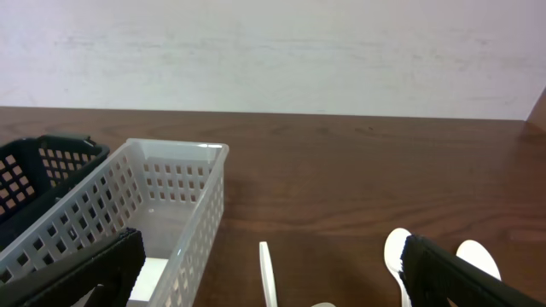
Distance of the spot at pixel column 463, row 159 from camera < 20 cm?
no
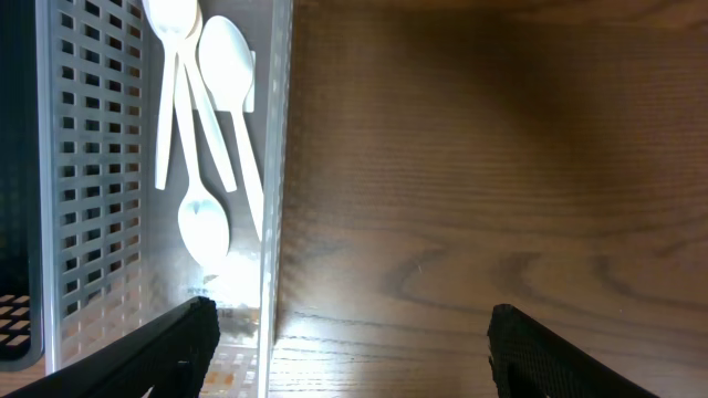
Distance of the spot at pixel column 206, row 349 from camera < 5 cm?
no
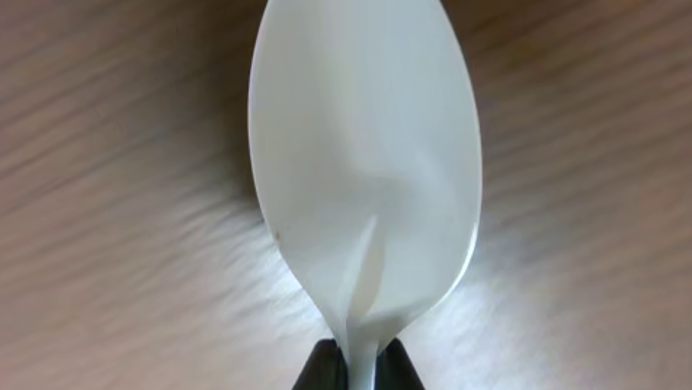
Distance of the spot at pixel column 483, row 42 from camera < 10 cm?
yes
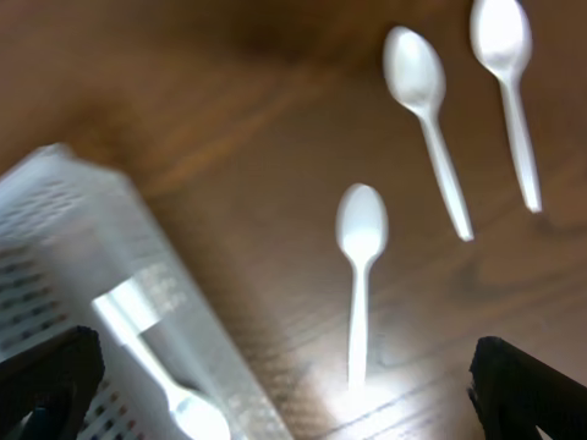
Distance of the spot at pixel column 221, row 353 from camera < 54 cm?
yes
